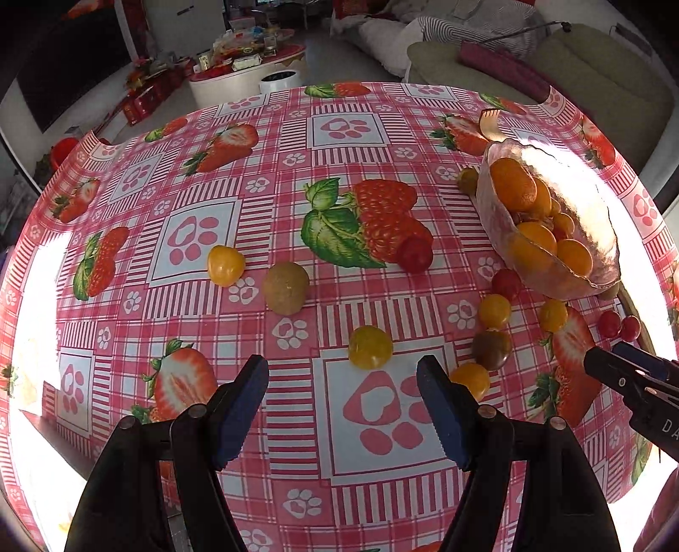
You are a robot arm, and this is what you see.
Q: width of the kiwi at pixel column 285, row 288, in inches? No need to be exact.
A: roughly 1 inch
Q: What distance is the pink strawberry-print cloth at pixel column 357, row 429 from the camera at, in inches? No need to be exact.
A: roughly 5 inches
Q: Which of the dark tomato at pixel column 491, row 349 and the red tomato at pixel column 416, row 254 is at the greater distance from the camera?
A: the red tomato
